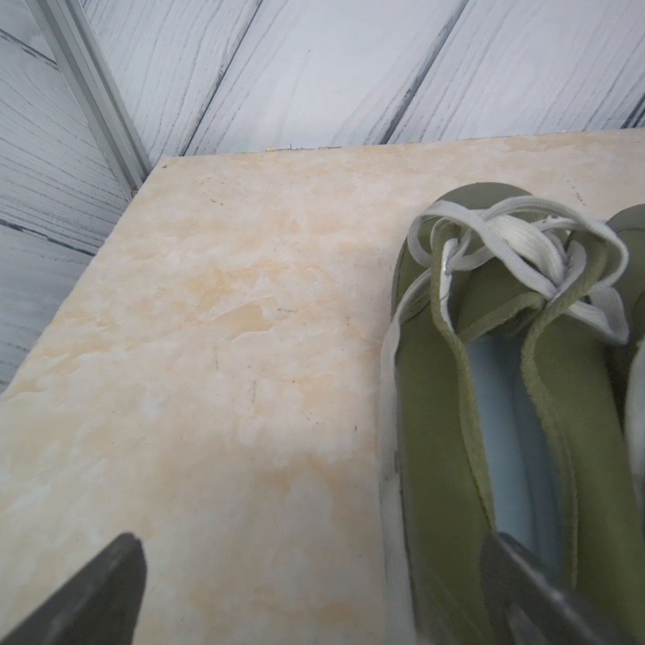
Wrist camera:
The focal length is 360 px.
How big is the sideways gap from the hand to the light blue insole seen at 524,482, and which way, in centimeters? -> right: 8.3 centimeters
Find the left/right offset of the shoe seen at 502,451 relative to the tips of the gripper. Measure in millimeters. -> right: 78 millimeters
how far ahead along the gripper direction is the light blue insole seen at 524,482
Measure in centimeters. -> 3.5 centimeters
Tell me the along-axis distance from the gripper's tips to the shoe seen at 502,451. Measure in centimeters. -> 4.4 centimeters
